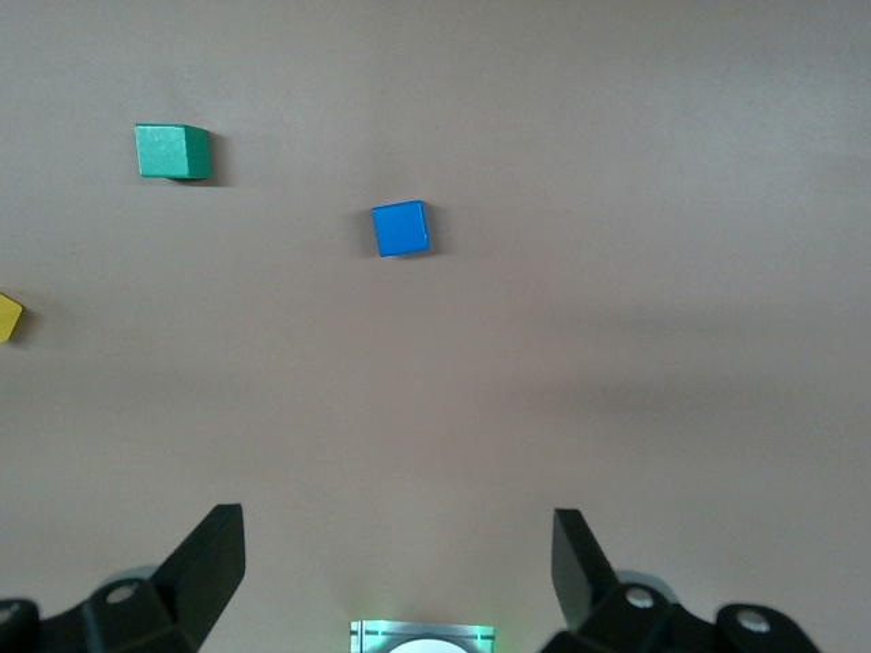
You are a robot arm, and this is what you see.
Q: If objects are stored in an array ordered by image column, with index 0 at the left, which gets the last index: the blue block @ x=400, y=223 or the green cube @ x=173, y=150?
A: the blue block
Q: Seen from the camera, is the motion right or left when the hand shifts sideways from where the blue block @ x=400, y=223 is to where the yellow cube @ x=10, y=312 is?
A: left
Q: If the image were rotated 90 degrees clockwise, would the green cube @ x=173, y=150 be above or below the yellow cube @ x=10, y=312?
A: below
